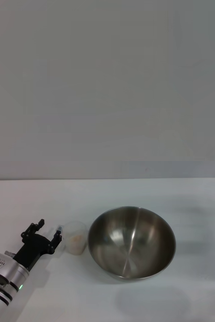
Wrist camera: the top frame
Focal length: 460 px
<question>how far away is the point at column 158, row 11 from the camera in this shot
A: 48.9cm B: 73.5cm</question>
<answer>A</answer>
<question>What depth would a depth sensor at the camera report for the point at column 121, row 1?
A: 84.9cm B: 46.6cm</question>
<answer>B</answer>
<question>Which one is farther, camera-wise: the point at column 188, row 90 or the point at column 47, row 89?
A: the point at column 188, row 90 B: the point at column 47, row 89</question>
<answer>A</answer>
<question>Can you tell how far the point at column 109, row 81 is from the camera?
A: 48.2cm B: 27.1cm C: 85.9cm</question>
<answer>A</answer>
<question>Does the point at column 78, row 141 sit beyond the 30cm mark from the camera?
A: No B: Yes</question>
<answer>B</answer>
